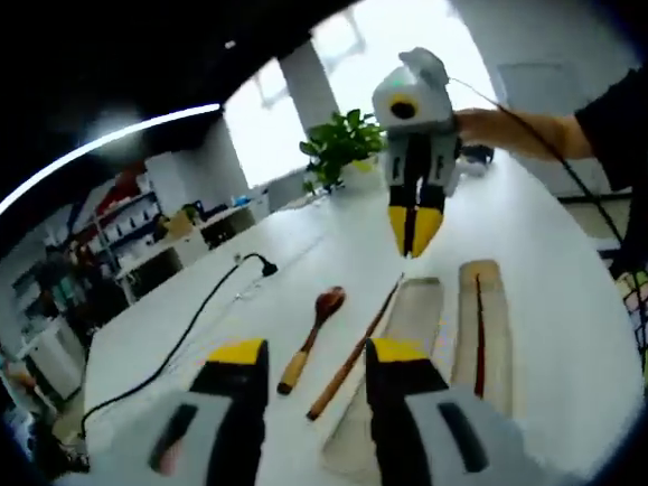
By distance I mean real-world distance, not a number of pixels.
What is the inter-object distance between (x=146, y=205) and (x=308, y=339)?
15.628 ft

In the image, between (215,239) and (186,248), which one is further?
(215,239)

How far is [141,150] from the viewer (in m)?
3.38

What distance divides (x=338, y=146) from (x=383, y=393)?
0.96 meters

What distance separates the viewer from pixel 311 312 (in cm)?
31.2

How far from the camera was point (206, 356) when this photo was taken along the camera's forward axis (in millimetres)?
284

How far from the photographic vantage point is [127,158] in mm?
3142

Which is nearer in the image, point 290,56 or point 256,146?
point 290,56

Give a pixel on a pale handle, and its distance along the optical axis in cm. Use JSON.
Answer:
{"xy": [297, 366], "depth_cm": 22.0}

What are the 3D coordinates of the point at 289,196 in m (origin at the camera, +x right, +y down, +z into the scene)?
(-0.375, -0.503, 2.492)

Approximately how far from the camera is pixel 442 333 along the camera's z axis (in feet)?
0.65

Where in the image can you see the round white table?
[559,308]

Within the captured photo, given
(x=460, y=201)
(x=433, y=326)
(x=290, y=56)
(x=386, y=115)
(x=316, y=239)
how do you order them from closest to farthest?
(x=386, y=115) < (x=433, y=326) < (x=460, y=201) < (x=316, y=239) < (x=290, y=56)

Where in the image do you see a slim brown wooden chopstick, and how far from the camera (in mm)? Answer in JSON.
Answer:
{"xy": [354, 353], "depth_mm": 217}

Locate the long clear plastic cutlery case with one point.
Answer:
[437,328]

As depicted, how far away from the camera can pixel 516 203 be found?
35.8 cm

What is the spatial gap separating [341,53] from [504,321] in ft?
9.38

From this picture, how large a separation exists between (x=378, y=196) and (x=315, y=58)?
8.132ft

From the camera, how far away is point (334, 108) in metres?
2.41

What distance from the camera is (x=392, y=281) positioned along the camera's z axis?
0.31m

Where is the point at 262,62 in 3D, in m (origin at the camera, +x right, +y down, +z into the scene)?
(-0.862, -2.558, 2.515)
